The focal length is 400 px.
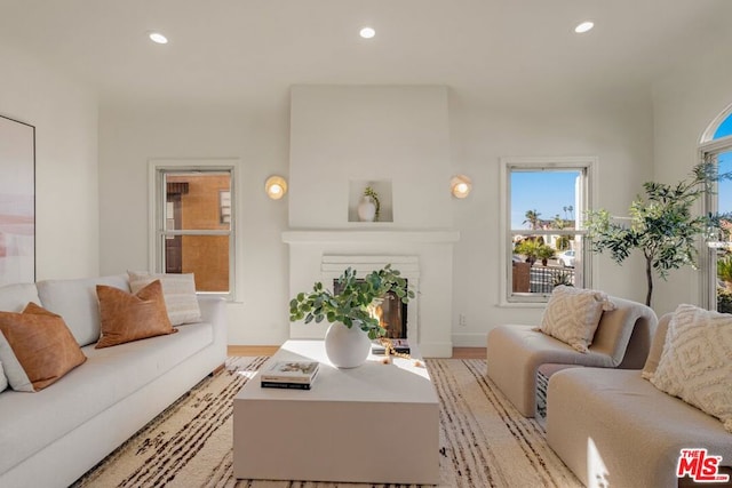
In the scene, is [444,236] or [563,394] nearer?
[563,394]

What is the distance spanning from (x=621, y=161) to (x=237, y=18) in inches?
152

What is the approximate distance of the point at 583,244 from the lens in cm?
422

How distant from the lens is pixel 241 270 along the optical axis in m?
4.26

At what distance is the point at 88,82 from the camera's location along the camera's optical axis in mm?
3816

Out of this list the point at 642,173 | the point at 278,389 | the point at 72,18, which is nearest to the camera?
the point at 278,389

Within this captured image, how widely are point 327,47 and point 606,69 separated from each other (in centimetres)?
247

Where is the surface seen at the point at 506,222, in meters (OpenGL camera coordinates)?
(1.49, 0.23, -4.21)

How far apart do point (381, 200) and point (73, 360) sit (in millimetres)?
2931

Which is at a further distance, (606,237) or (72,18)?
(606,237)

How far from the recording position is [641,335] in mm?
2432

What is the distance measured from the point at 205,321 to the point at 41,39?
98.6 inches

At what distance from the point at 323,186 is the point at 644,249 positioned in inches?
114

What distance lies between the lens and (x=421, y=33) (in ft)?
9.73

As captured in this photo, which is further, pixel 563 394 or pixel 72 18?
pixel 72 18

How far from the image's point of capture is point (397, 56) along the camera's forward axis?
3.30 meters

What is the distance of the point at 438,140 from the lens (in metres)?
3.88

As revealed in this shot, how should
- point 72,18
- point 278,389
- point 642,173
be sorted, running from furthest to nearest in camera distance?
point 642,173, point 72,18, point 278,389

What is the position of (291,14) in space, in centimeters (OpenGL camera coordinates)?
(-52, 159, -275)

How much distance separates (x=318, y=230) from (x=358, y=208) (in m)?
0.49

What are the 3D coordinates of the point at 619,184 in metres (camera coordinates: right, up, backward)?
(2.63, 0.62, -4.12)

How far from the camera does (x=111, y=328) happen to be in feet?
8.04

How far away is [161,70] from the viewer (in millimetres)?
3525
